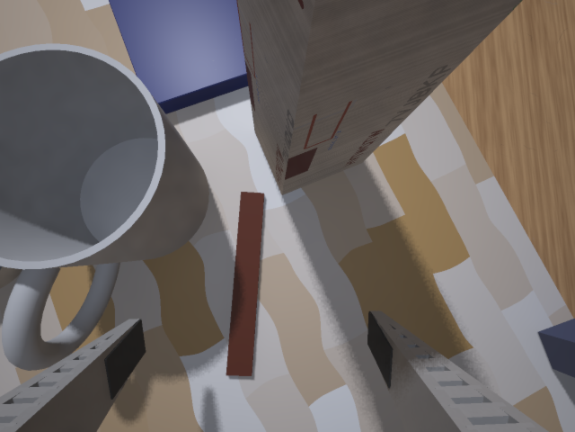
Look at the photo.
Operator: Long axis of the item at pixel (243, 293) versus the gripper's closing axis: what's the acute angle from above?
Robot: 85°
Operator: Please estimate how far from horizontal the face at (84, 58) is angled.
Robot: 89°
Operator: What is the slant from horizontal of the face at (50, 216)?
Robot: 89°
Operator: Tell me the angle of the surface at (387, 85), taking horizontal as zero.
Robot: 90°
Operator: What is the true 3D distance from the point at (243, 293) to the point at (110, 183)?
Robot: 4 in
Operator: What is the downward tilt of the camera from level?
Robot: 81°
